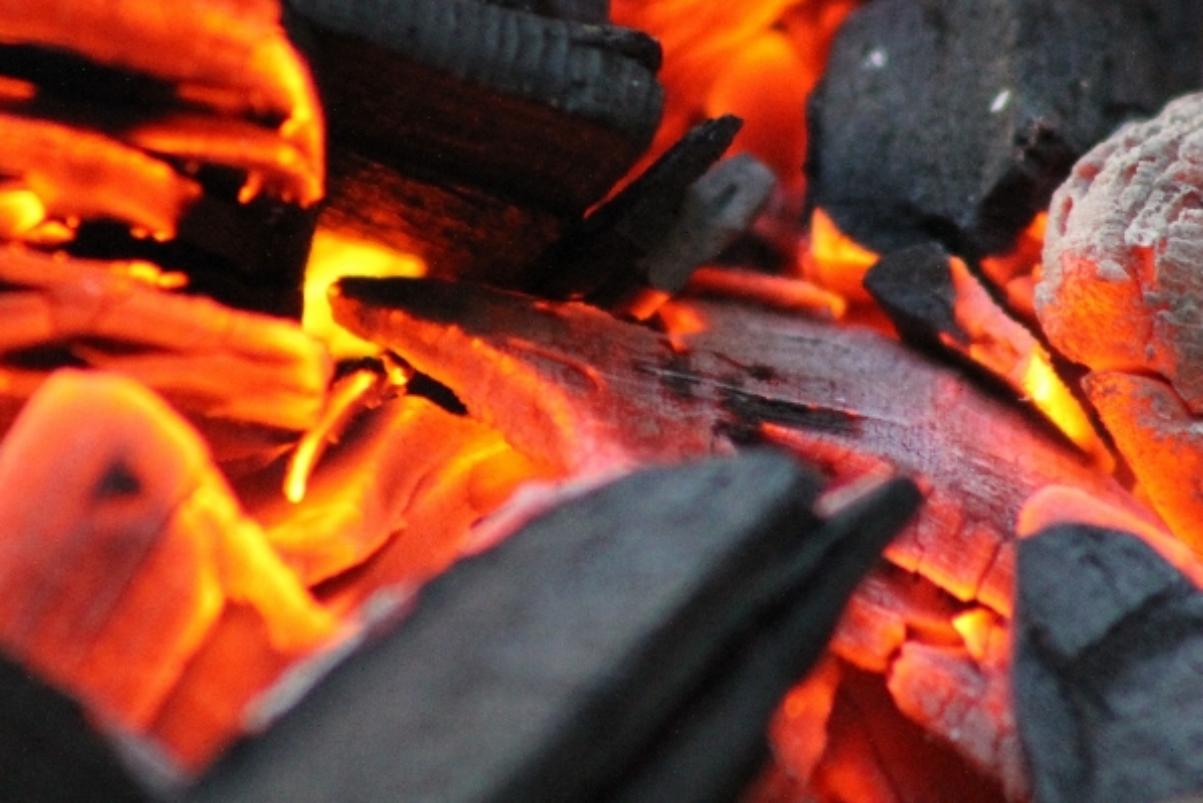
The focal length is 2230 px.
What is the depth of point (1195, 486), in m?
0.221
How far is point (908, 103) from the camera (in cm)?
27.1
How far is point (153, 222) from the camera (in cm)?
21.1
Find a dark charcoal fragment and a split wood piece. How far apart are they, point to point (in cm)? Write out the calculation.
Dark charcoal fragment: pixel (1006, 57), depth ≈ 26.4 cm
Split wood piece: pixel (727, 401), depth ≈ 23.4 cm
Difference across the image ≈ 5.0 cm
Depth difference = 26.4 − 23.4 = 3.0 cm
Total distance = √(difference across the image² + depth difference²) = √(5.0² + 3.0²) = 5.8 cm
